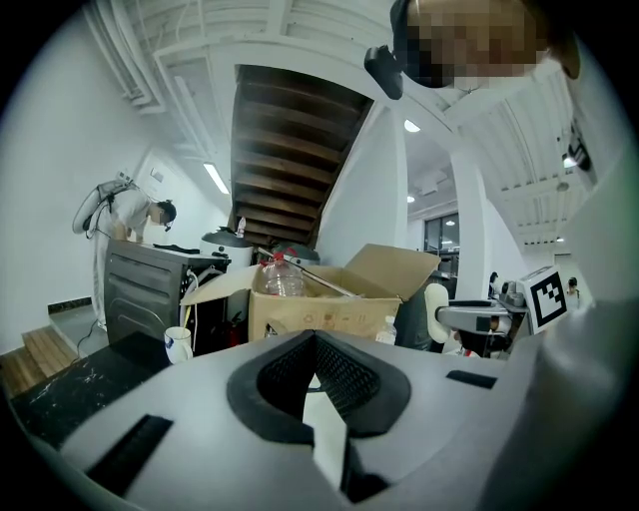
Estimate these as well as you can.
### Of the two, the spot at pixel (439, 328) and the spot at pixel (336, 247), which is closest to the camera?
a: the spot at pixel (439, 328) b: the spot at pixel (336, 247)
a

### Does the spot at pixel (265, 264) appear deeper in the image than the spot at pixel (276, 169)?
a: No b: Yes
a

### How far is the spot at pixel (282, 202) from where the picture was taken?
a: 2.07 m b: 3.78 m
a

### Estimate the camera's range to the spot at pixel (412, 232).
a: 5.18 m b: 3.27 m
a

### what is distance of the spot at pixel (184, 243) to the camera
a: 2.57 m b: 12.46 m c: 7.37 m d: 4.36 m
a

